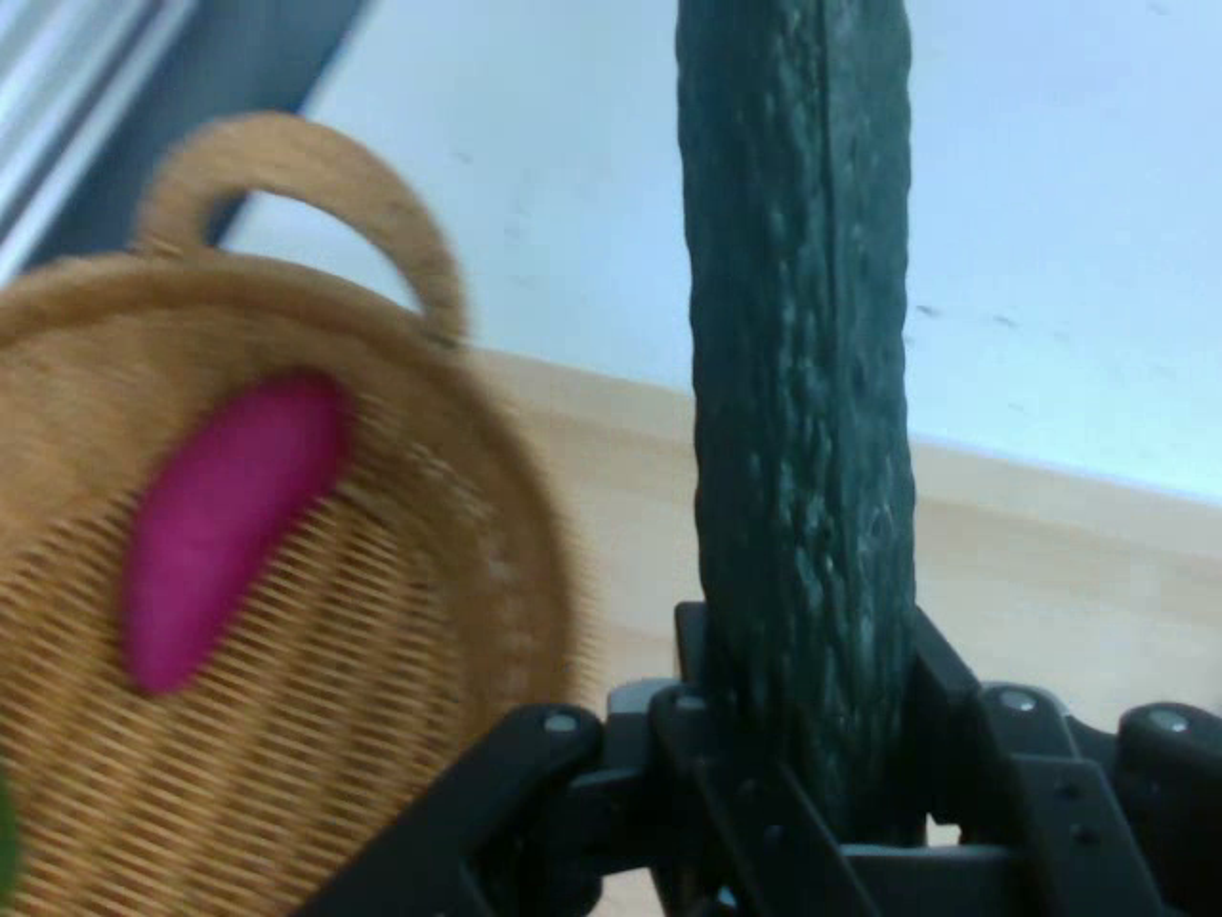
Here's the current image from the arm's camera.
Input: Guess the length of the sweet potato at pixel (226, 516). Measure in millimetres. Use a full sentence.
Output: Taking its longest dimension, the sweet potato at pixel (226, 516) measures about 104 mm.
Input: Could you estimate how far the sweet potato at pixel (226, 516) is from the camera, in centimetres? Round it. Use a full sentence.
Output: The sweet potato at pixel (226, 516) has a depth from the camera of 36 cm.
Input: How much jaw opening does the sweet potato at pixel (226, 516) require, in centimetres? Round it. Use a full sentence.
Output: To grasp the sweet potato at pixel (226, 516), the gripper must open about 4 cm.
